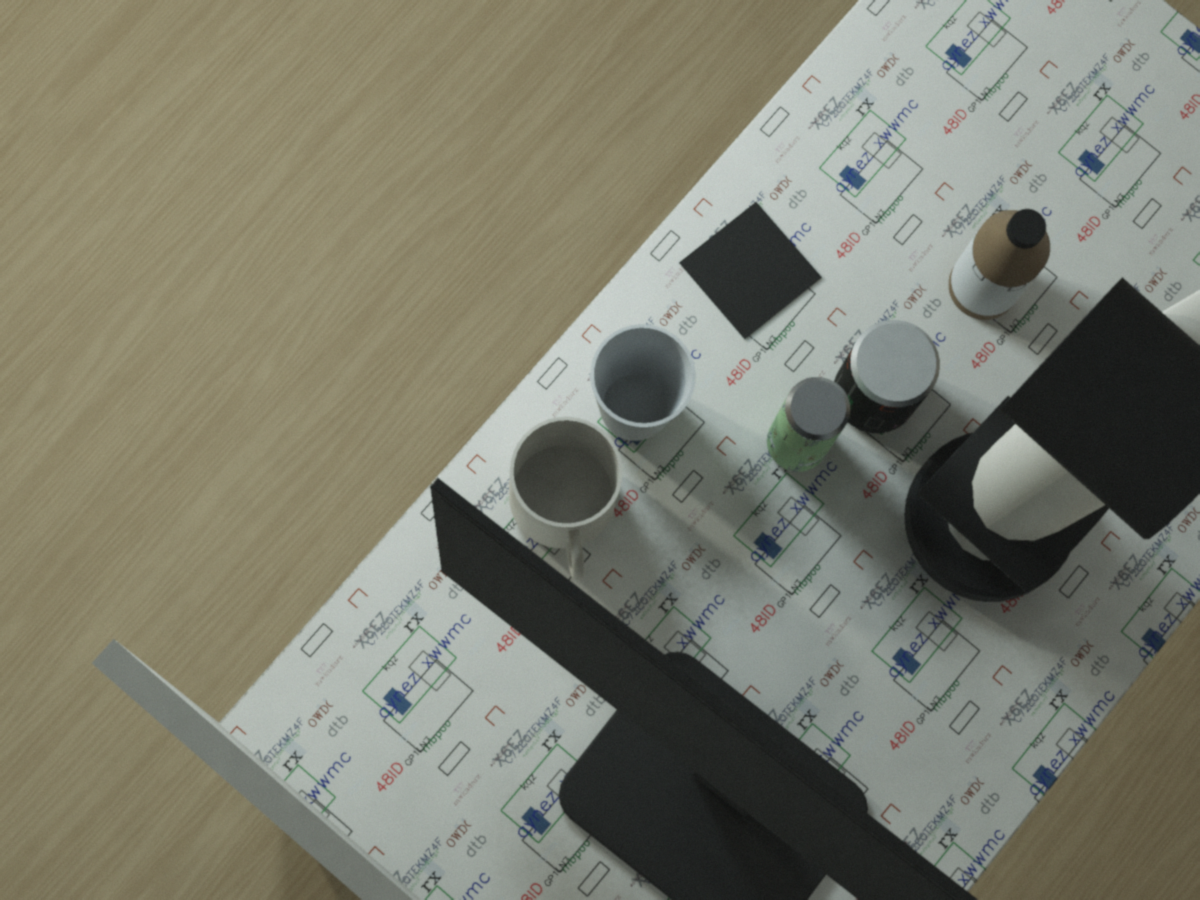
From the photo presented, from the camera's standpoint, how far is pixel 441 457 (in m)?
2.824

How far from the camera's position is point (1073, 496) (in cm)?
152.3

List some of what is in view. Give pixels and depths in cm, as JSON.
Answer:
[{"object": "can", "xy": [888, 375], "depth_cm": 188.2}, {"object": "monitor", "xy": [697, 728], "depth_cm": 156.9}]

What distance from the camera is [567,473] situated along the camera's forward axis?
196.0cm

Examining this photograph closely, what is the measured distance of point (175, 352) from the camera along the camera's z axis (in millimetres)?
2836

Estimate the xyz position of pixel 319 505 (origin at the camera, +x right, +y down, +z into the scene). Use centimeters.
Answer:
(-34.3, 6.8, 280.5)

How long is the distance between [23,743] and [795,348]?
1.207m

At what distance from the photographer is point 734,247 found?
2011mm

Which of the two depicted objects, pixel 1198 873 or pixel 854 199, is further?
pixel 1198 873

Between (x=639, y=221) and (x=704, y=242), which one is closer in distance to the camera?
(x=704, y=242)

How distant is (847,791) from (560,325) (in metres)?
1.084

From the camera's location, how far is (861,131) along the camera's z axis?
2.042 metres

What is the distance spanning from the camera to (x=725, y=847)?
1.895 metres

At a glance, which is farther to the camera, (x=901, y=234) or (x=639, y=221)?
(x=639, y=221)

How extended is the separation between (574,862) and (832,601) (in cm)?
31.0

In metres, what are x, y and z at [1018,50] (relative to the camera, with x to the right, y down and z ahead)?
(0.376, -0.359, 2.065)

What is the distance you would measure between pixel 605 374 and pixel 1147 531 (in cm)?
65.5

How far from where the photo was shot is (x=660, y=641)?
1.938 meters
